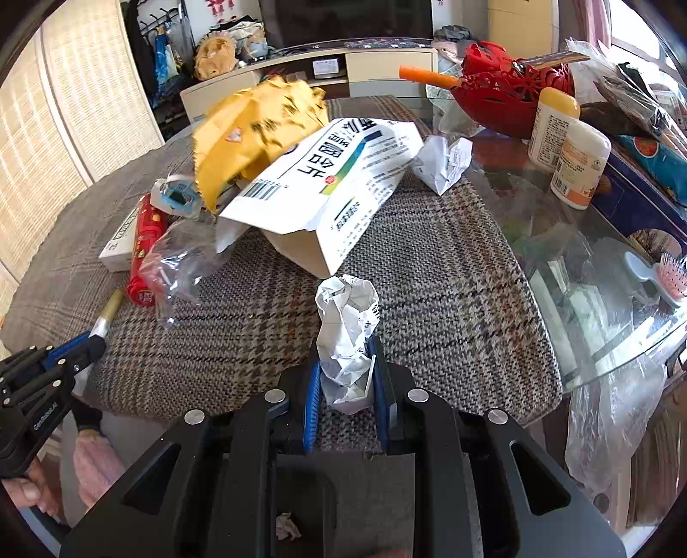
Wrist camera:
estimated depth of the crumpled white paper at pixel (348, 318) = 11.2 centimeters
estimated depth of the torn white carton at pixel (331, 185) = 12.7 centimeters
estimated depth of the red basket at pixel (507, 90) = 20.7 centimeters
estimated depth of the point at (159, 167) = 35.5 centimeters
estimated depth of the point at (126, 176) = 38.5 centimeters
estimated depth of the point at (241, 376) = 12.6 centimeters
